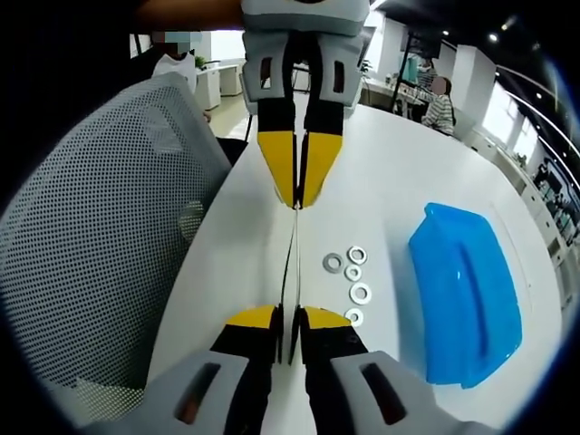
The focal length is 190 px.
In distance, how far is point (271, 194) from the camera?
214 millimetres

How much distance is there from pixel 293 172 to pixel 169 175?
0.149 m

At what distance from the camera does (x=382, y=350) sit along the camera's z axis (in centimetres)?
11.1

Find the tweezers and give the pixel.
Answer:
[298,263]

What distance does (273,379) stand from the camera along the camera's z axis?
97 millimetres

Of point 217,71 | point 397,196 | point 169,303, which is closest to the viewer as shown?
point 169,303

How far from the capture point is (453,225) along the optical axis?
159 millimetres

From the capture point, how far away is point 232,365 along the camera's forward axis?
0.048 metres

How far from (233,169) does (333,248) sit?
16.5cm

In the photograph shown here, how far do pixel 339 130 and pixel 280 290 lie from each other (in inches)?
4.74

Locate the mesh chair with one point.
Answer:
(101, 227)

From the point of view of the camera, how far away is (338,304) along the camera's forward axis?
0.449 feet

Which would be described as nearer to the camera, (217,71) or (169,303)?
(169,303)

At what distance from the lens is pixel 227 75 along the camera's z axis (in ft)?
9.461

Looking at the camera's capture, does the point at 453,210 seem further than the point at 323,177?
Yes

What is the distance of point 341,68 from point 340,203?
14.6 cm

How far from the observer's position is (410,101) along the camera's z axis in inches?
57.66

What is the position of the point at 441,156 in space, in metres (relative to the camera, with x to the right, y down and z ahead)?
(0.403, -0.176, 0.375)

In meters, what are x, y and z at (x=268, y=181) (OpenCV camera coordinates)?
(-0.027, -0.049, 0.229)
